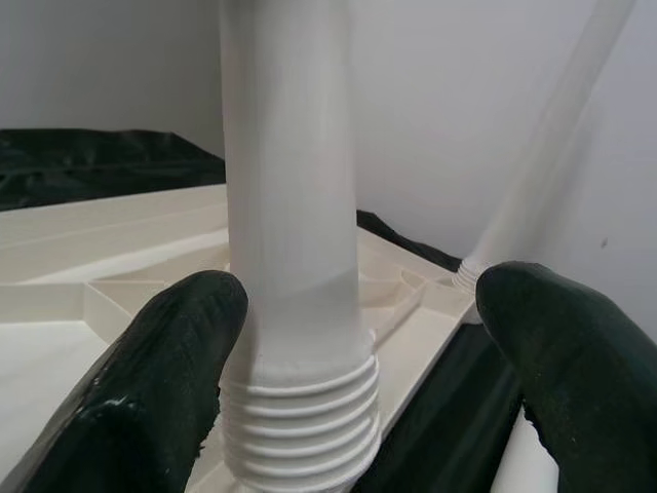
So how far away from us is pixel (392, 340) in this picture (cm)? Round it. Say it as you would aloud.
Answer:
Thirty-seven centimetres
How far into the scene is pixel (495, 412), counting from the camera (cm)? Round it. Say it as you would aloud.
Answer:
Thirty-two centimetres
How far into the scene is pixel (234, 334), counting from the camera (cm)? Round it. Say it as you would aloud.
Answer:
Nine centimetres
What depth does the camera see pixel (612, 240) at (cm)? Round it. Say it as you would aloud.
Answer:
Forty-nine centimetres
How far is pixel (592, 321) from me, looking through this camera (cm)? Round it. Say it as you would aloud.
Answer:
Seven centimetres
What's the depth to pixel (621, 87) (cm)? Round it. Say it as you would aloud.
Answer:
Forty-four centimetres
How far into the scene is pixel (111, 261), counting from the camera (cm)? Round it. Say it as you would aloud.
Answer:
Thirty-six centimetres
